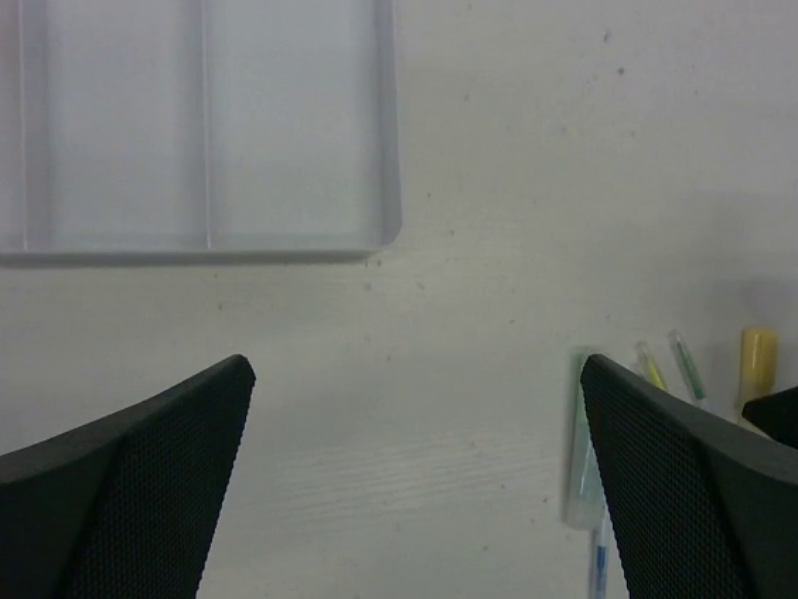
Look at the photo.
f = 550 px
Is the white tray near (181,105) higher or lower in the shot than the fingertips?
higher
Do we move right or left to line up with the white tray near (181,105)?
left
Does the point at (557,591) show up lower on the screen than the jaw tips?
yes
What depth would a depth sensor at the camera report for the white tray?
approximately 30.5 cm
